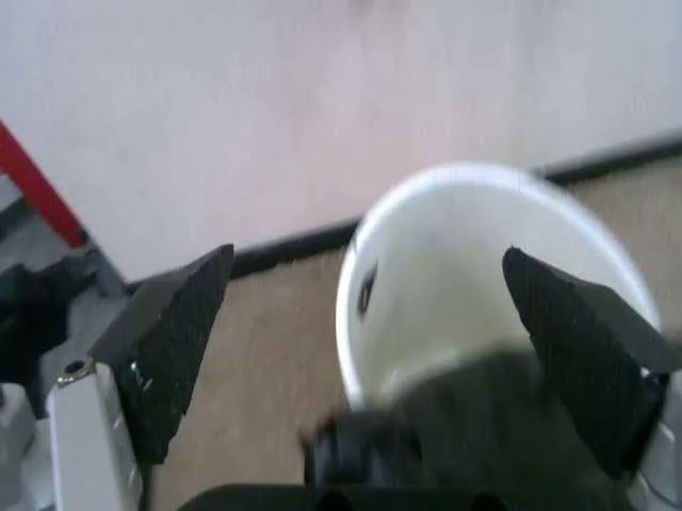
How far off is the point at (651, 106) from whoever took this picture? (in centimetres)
60.0 centimetres

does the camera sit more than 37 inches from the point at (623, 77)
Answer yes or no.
no

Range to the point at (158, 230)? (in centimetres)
54.9 centimetres

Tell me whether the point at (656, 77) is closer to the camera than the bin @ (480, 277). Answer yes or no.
no

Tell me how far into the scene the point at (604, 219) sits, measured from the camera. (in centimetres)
65.5 centimetres

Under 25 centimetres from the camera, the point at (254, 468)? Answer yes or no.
no

